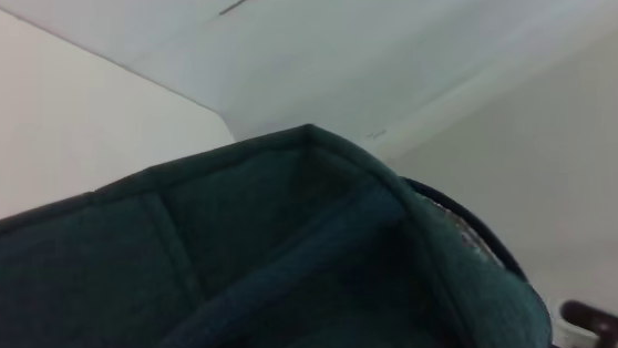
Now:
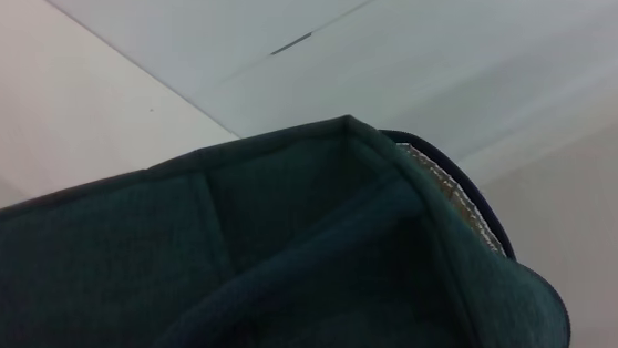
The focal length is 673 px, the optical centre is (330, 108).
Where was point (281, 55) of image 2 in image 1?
[229, 16]
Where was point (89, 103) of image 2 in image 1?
[6, 97]
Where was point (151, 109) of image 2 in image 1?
[86, 89]
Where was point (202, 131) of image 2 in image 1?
[151, 102]
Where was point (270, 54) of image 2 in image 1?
[217, 16]
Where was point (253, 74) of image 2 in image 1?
[200, 38]
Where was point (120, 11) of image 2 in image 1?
out of view
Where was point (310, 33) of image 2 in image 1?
out of view
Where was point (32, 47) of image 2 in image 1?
out of view
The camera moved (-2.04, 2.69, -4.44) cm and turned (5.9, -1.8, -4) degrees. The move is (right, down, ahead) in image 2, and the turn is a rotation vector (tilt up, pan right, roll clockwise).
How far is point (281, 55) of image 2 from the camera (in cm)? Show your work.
Match in image 1: (229, 16)
Lens distortion: small
With the camera's turn undone = (229, 16) rotated by (-5.9, 1.8, 4) degrees = (256, 80)
Shift in x = 256 − 281 = -25 px
Pixels from centre = 256 − 330 = -74 px
Depth = (focal length × move right − pixels from centre × move ahead) ÷ shift = (673 × (-2.04) − (-74) × (-4.44)) ÷ (-25) = (-1372.92 − 328.56) ÷ (-25) = -1701.48 ÷ (-25) = 68.1 cm
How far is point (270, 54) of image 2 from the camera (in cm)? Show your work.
Match in image 1: (217, 16)
Lens distortion: small
With the camera's turn undone = (217, 16) rotated by (-5.9, 1.8, 4) degrees = (244, 79)
Shift in x = 244 − 270 = -26 px
Pixels from centre = 244 − 330 = -86 px
Depth = (focal length × move right − pixels from centre × move ahead) ÷ shift = (673 × (-2.04) − (-86) × (-4.44)) ÷ (-26) = (-1372.92 − 381.84) ÷ (-26) = -1754.76 ÷ (-26) = 67.5 cm
